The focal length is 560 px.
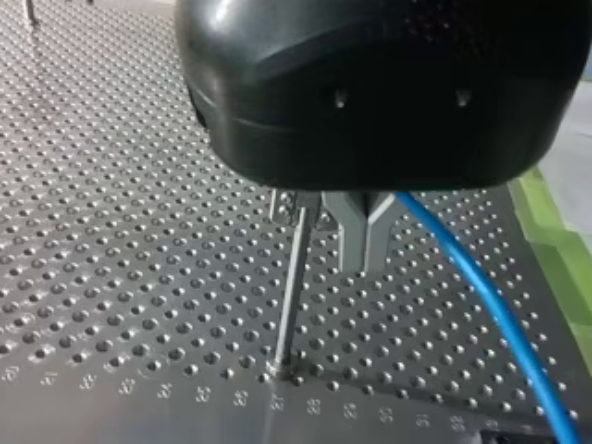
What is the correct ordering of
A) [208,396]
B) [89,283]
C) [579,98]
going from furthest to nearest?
[579,98], [89,283], [208,396]

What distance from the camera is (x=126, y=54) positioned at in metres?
0.66

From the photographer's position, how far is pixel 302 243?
0.27 m

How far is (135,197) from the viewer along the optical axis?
1.438 ft

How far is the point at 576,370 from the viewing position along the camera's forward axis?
0.34m

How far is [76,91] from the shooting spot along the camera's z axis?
22.45 inches

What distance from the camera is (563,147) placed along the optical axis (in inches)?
24.66

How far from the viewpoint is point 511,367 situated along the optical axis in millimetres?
343

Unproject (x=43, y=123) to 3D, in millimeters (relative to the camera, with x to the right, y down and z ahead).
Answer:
(-223, -87, 512)

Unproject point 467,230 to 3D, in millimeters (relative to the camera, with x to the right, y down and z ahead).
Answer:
(141, 7, 459)

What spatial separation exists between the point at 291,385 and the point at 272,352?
0.03 meters

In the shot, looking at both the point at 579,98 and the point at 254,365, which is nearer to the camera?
the point at 254,365

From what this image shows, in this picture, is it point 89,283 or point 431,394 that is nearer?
point 431,394

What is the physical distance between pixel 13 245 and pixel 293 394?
0.698 feet

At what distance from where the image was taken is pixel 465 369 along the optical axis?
1.101ft

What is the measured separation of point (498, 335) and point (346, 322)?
3.97 inches

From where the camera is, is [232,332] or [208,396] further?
[232,332]

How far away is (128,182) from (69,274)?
11.3 centimetres

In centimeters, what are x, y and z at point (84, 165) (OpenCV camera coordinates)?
(-17.1, -4.5, 46.5)

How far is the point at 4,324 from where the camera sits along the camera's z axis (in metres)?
0.32

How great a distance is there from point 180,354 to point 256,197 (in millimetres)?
171

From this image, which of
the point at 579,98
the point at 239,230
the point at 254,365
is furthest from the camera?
the point at 579,98

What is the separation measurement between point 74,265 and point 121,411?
121mm
